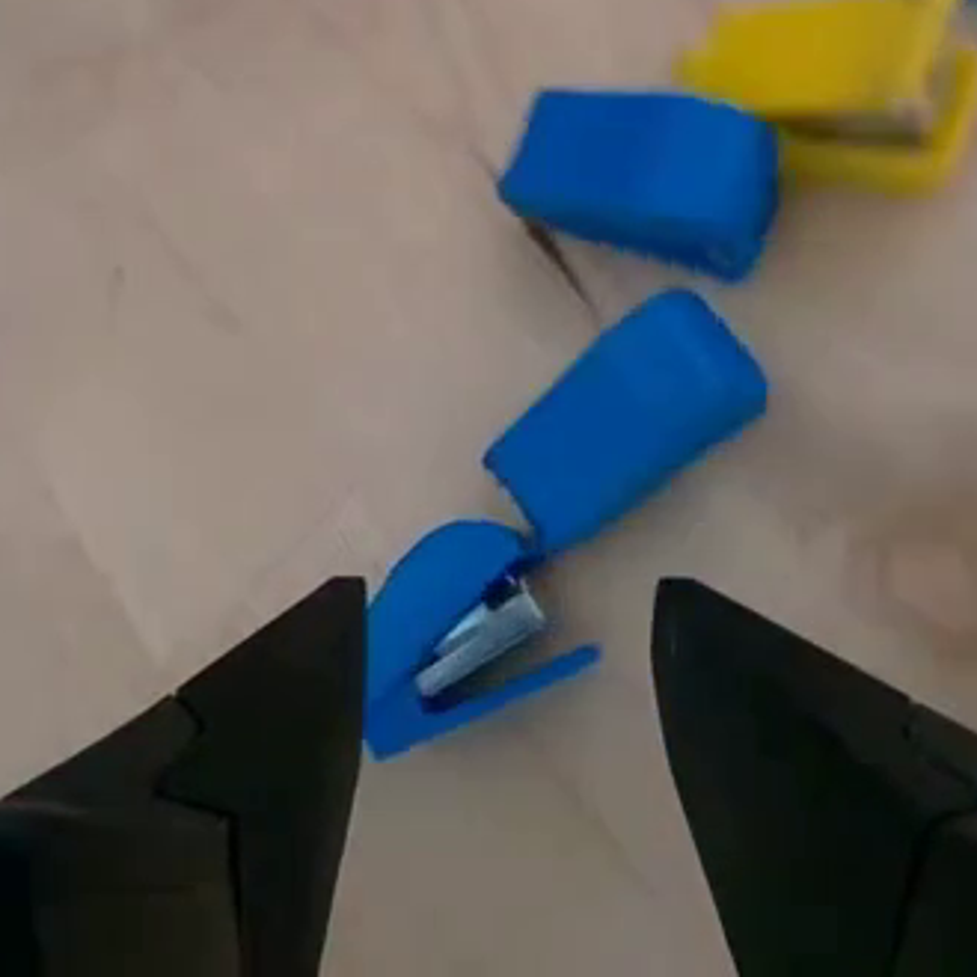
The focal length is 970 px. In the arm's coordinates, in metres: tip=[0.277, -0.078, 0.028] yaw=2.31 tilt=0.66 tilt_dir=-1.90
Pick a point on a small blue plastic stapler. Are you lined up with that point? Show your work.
Small blue plastic stapler: at (574, 515)
Where the gripper would land if it went straight down: (572, 631)
Gap right in the picture ≈ 0.002 m
Gap up in the picture ≈ 0.016 m
Picture right, in the arm's axes = (cos(yaw), sin(yaw)) = (cos(2.31), sin(2.31)) = (-0.674, 0.739)
Picture up, in the arm's axes = (-sin(yaw), cos(yaw)) = (-0.739, -0.674)
Move = gap right * picture right + gap up * picture up = 0.002 * (-0.674, 0.739) + 0.016 * (-0.739, -0.674) = (-0.013, -0.009) m
Goal = tip + move = (0.277, -0.078) + (-0.013, -0.009) = (0.264, -0.087) m
Length of the move = sqrt((-0.013)^2 + (-0.009)^2) = 0.016 m
Lined up (within 0.02 m)? 0.016 < 0.02, so yes
